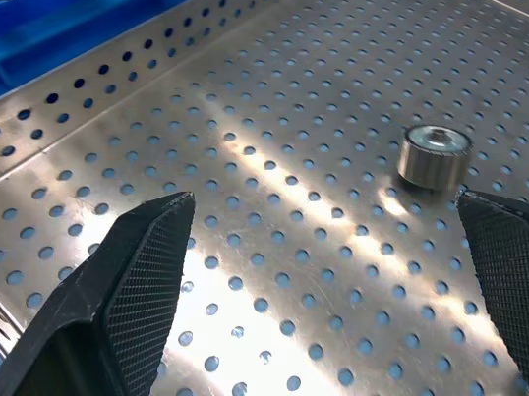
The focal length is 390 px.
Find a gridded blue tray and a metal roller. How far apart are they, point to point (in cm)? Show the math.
Gridded blue tray: at (63, 28), depth ≈ 19.9 cm
Metal roller: at (435, 150), depth ≈ 20.9 cm
Difference in the image plane ≈ 20.5 cm
Depth difference = 20.9 - 19.9 = 1.0 cm
Straight-line distance = √(difference in the image plane² + depth difference²) = √(20.5² + 1.0²) = 20.5 cm
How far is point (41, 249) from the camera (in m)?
0.194
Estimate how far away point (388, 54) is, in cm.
30.5
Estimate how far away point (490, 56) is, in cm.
31.4
